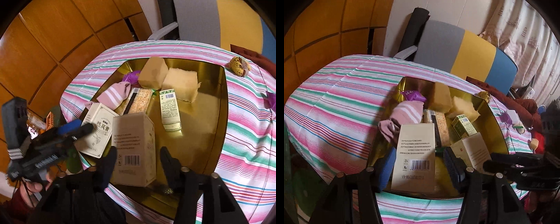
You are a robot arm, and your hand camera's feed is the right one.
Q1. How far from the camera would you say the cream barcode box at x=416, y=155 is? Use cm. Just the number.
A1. 11.8

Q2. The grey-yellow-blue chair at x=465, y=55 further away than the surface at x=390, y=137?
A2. yes

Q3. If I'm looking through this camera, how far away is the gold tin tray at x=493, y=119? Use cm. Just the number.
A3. 24.4

